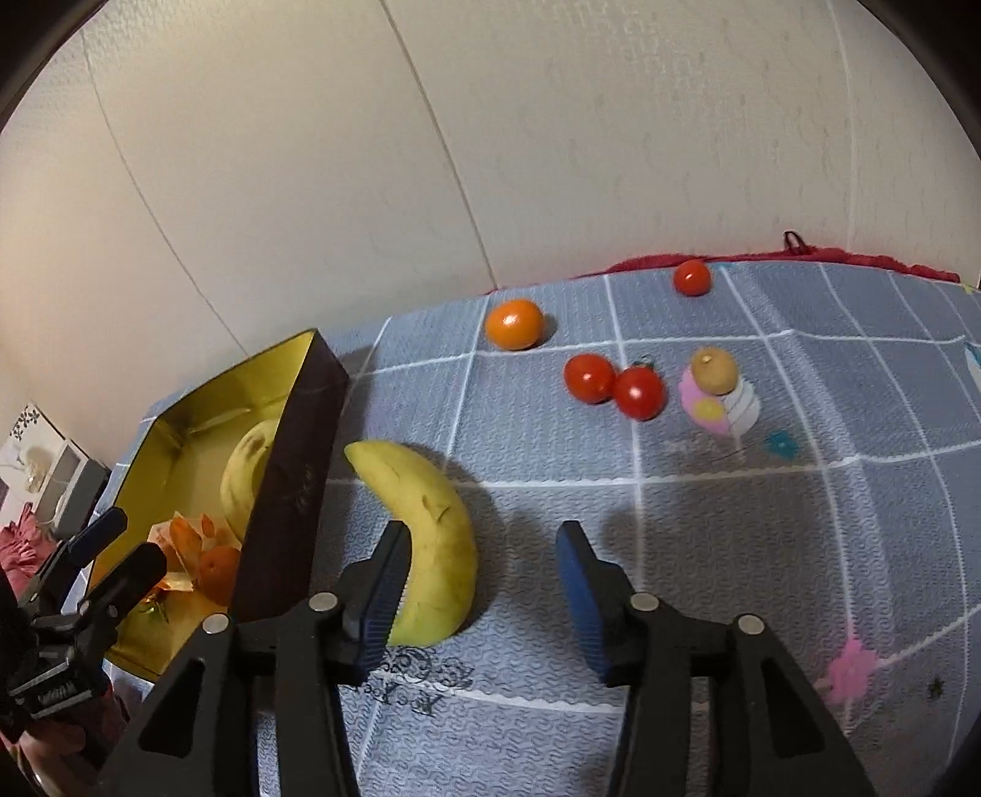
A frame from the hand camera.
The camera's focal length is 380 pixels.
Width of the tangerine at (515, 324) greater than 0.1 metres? No.
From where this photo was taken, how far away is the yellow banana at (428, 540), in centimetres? Depth: 15.2 centimetres.
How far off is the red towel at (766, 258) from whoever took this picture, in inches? Around 9.7 inches.
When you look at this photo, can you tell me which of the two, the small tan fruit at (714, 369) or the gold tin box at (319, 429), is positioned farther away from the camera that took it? The gold tin box sits farther back.
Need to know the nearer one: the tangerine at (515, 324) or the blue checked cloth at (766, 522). The blue checked cloth is the nearer one.
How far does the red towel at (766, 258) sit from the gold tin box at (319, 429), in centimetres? Estimated: 40.7 centimetres.
